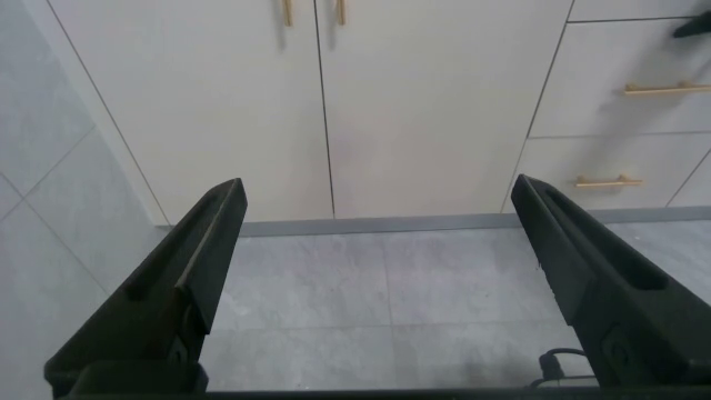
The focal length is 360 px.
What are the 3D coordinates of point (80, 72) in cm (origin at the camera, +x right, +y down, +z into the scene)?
(-49.3, -23.3, 64.4)

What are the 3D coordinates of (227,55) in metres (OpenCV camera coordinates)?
(-0.219, -0.255, 0.622)

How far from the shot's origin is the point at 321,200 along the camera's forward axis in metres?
0.879

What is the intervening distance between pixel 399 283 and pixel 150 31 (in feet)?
2.454

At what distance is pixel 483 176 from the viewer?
823mm

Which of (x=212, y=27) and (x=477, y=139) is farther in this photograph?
(x=477, y=139)

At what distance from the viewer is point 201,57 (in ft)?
2.044

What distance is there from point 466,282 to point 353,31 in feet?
2.116

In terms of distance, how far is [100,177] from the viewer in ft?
2.421

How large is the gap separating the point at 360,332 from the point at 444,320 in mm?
197

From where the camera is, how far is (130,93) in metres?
0.674

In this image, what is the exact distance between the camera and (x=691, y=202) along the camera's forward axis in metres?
0.877

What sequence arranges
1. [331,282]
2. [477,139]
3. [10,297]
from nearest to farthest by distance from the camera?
[10,297] → [477,139] → [331,282]

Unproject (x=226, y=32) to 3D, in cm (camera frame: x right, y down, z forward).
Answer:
(-21.1, -28.0, 59.3)

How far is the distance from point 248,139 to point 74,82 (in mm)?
321

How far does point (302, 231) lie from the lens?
3.549 ft

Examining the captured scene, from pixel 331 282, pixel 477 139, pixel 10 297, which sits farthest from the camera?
pixel 331 282

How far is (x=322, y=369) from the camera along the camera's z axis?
76.3cm

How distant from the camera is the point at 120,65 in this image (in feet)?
2.079

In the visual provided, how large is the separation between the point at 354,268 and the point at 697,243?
2.995 ft

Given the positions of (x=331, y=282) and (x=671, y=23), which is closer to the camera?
(x=671, y=23)

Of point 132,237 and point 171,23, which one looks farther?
point 132,237

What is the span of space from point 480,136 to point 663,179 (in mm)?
469
